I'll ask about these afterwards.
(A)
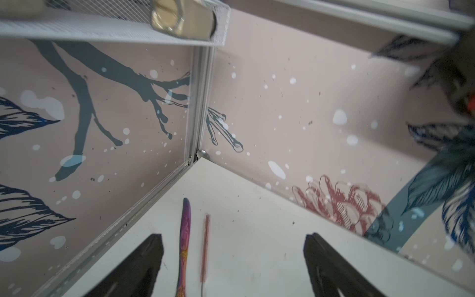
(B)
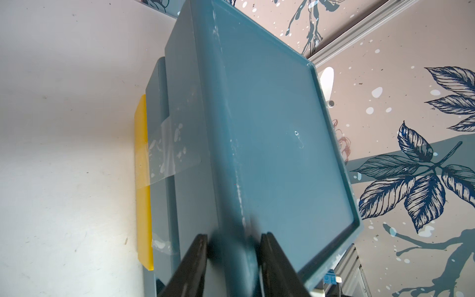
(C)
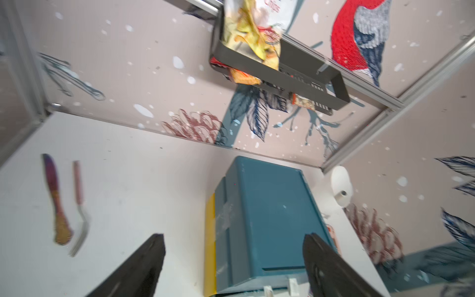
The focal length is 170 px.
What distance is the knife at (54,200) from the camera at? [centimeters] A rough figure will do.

37 cm

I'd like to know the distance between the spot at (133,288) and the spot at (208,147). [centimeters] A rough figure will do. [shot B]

25 cm

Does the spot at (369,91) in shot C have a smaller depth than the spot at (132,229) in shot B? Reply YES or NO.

NO

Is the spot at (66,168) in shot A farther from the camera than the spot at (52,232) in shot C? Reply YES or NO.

NO

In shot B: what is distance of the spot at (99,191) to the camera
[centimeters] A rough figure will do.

23 cm

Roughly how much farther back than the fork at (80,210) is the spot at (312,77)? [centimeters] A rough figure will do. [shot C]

19 cm

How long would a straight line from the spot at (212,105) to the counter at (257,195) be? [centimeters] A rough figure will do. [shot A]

27 cm

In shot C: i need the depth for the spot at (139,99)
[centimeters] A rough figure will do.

56 cm

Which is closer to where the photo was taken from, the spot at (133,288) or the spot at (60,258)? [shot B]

The spot at (60,258)

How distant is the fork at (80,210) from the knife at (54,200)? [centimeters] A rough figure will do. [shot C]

6 cm

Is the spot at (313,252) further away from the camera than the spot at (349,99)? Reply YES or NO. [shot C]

NO

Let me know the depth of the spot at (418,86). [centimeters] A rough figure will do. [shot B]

53 cm

